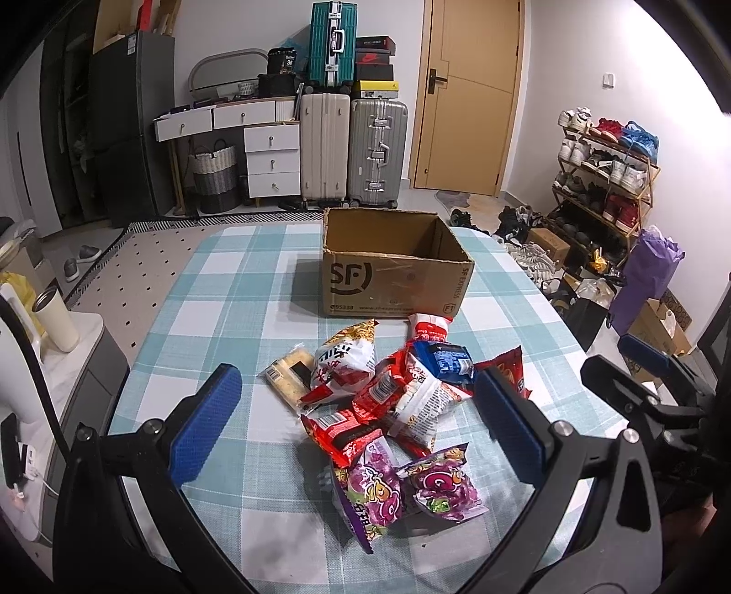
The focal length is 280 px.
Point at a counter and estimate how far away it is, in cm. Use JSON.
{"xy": [229, 293], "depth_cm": 43.1}
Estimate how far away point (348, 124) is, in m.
1.507
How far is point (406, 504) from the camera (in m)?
0.191
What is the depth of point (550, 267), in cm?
125.5
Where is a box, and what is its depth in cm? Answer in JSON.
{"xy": [393, 270], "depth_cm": 35.2}
